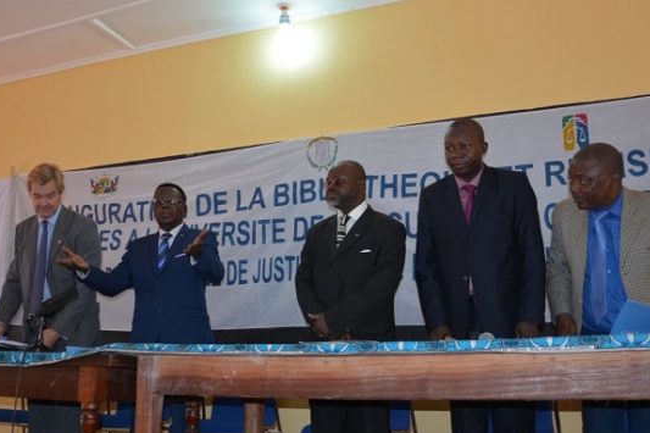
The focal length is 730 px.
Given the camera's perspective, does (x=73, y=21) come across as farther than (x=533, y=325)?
Yes

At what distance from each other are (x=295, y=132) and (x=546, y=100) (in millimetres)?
1630

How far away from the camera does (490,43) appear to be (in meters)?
4.51

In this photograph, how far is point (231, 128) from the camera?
5.13 m

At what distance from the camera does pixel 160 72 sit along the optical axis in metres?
5.47

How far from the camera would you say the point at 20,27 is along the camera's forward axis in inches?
203

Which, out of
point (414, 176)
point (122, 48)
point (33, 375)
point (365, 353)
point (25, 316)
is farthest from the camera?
point (122, 48)

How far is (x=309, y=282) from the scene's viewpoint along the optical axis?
3581mm

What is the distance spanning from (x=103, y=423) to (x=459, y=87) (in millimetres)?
2979

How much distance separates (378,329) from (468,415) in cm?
59

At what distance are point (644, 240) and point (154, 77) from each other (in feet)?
12.6

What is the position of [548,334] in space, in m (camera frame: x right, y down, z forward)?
(1.20, 0.63, 3.94)

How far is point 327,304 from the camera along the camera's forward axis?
3424 millimetres

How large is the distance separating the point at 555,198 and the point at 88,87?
3667mm

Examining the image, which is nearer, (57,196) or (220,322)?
(57,196)

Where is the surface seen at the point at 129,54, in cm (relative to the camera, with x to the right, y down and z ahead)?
(-150, -125, 558)

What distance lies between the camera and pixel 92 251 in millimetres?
3937

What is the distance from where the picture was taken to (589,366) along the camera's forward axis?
1.78 m

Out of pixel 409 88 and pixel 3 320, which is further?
pixel 409 88

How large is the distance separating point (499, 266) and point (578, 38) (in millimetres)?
1950

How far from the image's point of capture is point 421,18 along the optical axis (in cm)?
473

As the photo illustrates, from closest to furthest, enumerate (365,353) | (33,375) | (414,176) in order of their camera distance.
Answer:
(365,353) < (33,375) < (414,176)

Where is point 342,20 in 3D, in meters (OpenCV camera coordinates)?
(0.12, -1.34, 4.97)
